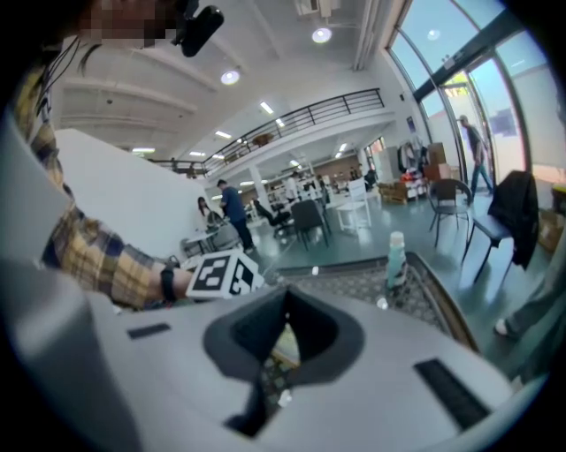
### What's the distance from my viewpoint to pixel [350, 116]?
Options: 1.2 metres | 3.1 metres | 5.1 metres | 1.9 metres
3.1 metres

### Under 6 metres from the camera, pixel [308, 112]?
Options: No | Yes
Yes

### What distance separates pixel [318, 201] from the camera?
Options: 1.1 metres | 0.6 metres | 2.3 metres
2.3 metres

### Which is closer to where the photo was taken from, pixel [202, 235] or pixel [376, 126]?
Options: pixel [376, 126] | pixel [202, 235]
pixel [202, 235]

### Work out how far pixel [322, 102] is from the camera's viewpoint.
Options: 1.2 metres | 3.4 metres | 2.0 metres
3.4 metres

### Find the distance between pixel [281, 221] and the camera.
Options: 3.3 metres | 6.9 metres
3.3 metres

